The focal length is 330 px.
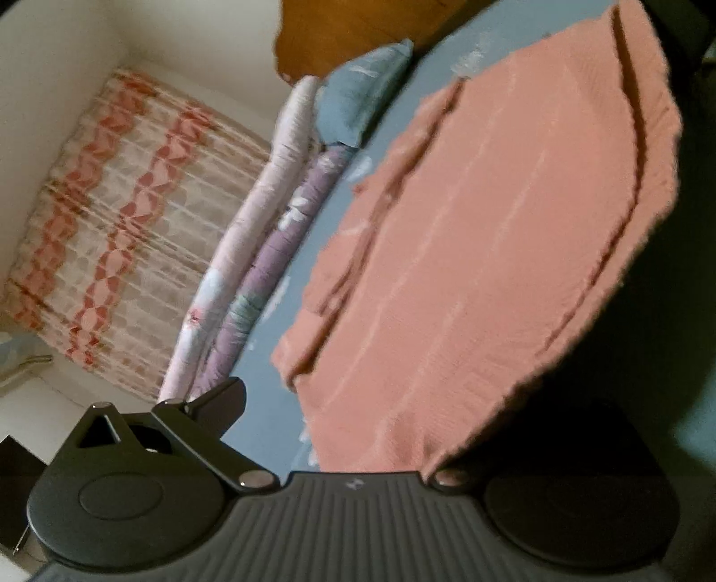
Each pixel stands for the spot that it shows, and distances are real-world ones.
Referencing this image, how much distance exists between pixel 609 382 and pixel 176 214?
2646 mm

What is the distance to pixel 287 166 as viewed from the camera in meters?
0.976

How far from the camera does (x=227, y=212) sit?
2.343m

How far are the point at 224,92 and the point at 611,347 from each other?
2902mm

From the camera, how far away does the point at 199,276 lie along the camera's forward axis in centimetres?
233.6

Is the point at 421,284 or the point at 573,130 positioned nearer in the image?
the point at 573,130

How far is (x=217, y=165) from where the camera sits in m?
2.259

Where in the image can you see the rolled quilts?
(264, 251)

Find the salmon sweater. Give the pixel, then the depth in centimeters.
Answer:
(492, 251), 19.4 centimeters

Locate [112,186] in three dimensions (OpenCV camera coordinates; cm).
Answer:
(-188.6, -89.6, 200.0)

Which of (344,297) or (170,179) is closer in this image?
(344,297)

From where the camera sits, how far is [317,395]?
318mm

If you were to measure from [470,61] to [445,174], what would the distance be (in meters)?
0.363

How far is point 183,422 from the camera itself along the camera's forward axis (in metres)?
0.082

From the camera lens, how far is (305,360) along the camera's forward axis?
38.8cm

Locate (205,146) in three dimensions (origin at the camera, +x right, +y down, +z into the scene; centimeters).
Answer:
(-114.2, -118.3, 219.8)

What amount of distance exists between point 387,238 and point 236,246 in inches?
29.03

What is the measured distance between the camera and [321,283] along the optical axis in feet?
1.565

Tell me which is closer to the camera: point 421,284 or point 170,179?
point 421,284
